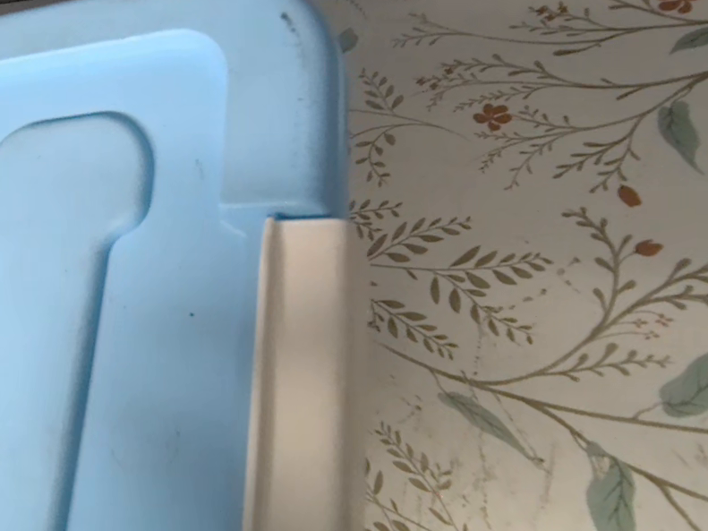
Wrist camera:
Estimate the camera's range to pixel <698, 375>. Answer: About 300 millimeters from the camera.
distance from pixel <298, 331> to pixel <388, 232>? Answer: Approximately 205 millimeters.
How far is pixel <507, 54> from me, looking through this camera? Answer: It's roughly 357 millimeters from the lens.
